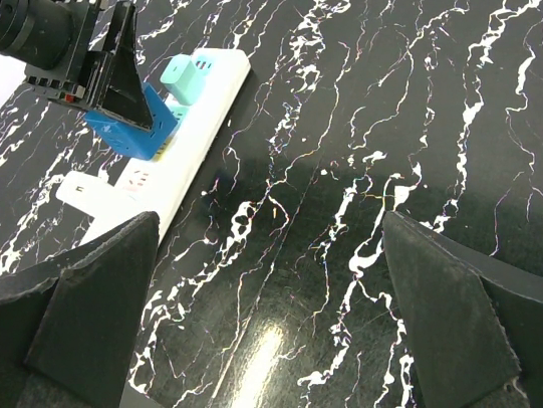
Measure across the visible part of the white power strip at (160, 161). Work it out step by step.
Real span ≈ 25.7 cm
Opposite edges: (84, 235), (243, 83)
Apparent span = sqrt((243 - 84)^2 + (235 - 83)^2) = 220 px
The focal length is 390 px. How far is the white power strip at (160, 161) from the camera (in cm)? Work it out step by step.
Depth = focal length * real span / apparent span = 390 * 25.7 / 220 = 45.6 cm
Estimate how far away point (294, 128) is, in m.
0.445
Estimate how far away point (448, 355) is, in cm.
9.5
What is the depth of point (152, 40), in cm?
62.4
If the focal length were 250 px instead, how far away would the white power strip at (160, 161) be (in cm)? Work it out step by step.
Depth = focal length * real span / apparent span = 250 * 25.7 / 220 = 29.2 cm
